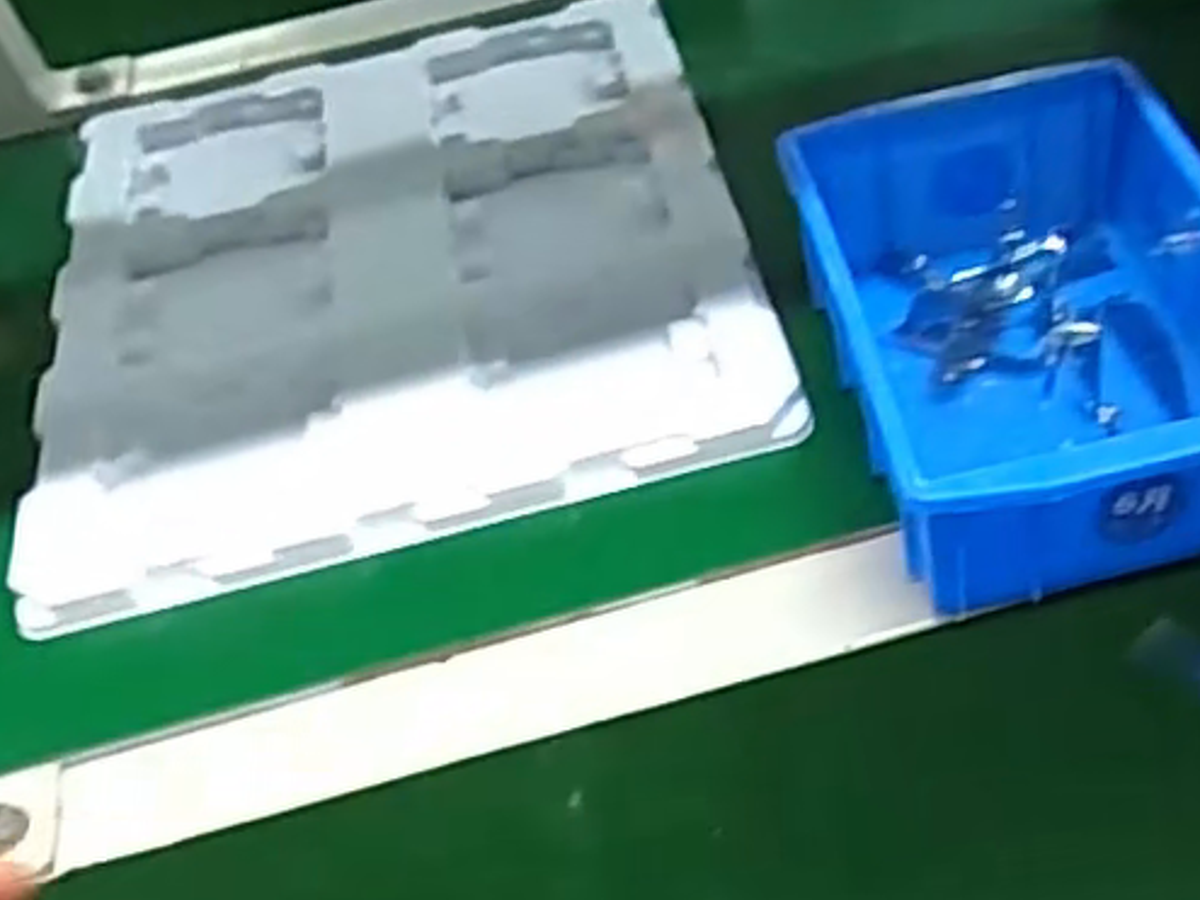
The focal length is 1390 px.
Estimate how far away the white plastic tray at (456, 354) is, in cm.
57.0
